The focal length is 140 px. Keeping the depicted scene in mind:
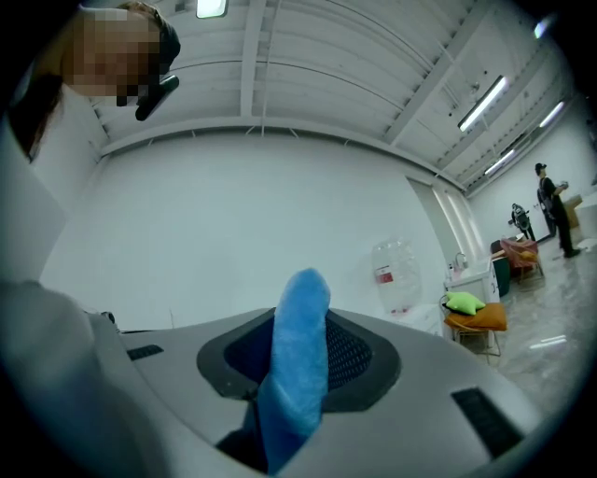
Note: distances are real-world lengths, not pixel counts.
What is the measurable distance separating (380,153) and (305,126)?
50.27 inches

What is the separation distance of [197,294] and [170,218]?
1.760 ft

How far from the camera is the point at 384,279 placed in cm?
78.6

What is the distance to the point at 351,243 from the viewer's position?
98.3 centimetres

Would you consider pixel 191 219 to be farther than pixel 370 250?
No

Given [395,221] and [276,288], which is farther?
[395,221]

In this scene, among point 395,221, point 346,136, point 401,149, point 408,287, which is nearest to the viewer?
point 408,287

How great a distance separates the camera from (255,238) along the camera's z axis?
83.1 centimetres

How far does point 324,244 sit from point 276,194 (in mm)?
493

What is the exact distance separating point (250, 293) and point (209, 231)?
45.1 centimetres

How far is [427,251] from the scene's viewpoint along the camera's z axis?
47.13 inches

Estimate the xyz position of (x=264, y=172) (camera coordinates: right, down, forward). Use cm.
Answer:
(-28.2, -54.1, 106.8)

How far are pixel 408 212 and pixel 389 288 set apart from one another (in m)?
1.08

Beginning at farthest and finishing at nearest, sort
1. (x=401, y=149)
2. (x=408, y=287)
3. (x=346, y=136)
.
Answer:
(x=401, y=149), (x=346, y=136), (x=408, y=287)

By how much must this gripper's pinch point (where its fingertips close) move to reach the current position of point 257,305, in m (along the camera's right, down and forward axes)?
(-0.209, 0.296, 0.580)

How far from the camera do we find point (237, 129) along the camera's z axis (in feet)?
4.05

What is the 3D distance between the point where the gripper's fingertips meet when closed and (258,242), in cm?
76.0

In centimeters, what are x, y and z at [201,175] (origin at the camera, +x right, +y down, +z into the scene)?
(-76.6, -49.9, 92.1)

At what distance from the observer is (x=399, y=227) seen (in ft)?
3.95

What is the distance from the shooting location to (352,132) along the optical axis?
137.8cm

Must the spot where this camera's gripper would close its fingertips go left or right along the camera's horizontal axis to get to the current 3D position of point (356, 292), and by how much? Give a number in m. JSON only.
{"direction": "right", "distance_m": 0.376}

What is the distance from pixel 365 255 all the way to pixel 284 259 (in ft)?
1.91

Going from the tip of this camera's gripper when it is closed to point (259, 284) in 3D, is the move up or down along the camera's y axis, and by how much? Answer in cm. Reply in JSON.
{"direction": "down", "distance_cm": 19.2}

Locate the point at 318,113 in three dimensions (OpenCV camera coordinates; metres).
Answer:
(0.217, -1.413, 1.279)

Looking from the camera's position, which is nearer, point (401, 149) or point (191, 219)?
point (191, 219)

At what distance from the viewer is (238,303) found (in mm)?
667

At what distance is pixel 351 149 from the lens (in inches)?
61.83
